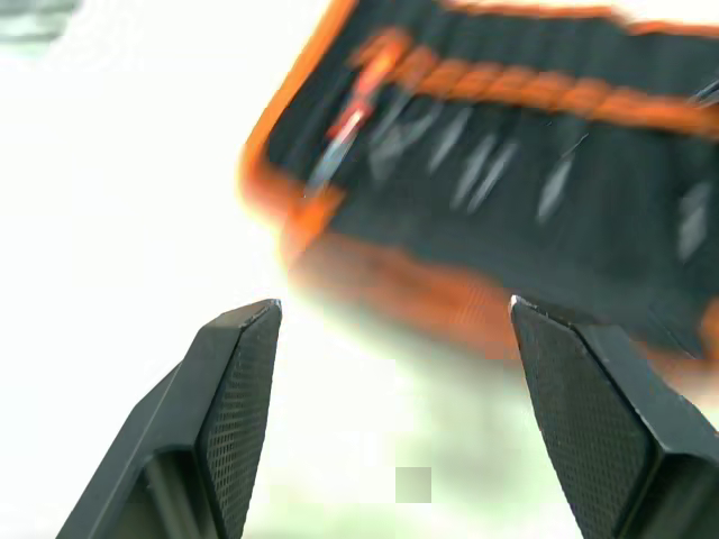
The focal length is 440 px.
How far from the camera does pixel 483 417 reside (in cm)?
12.7

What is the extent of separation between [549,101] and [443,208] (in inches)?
3.05

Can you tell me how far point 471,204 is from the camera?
0.577ft

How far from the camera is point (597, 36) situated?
8.51 inches

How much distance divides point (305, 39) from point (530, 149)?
12.3 centimetres

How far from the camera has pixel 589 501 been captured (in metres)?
0.068

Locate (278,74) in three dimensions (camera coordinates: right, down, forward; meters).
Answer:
(-0.038, -0.093, 0.211)

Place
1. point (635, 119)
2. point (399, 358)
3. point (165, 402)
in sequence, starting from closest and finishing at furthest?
1. point (165, 402)
2. point (399, 358)
3. point (635, 119)

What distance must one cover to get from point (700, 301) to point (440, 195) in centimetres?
9.8

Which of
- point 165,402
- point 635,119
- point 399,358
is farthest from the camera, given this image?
point 635,119

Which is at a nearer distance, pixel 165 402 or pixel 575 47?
pixel 165 402

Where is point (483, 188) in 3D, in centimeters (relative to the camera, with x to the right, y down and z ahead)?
(5.1, -3.2, 17.9)

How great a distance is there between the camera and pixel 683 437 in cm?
5.5

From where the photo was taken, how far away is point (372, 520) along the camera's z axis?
0.116m

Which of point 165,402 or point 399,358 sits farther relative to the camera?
point 399,358

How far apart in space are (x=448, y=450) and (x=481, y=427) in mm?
12

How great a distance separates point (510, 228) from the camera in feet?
0.557

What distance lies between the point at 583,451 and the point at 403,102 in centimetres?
16.6

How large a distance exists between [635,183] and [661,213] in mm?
16

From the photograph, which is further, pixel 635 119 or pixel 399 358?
pixel 635 119

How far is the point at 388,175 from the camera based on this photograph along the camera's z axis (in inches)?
7.19

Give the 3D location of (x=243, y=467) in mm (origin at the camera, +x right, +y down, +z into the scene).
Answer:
(-19, 33, 72)

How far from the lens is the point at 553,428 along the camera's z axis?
0.264 feet
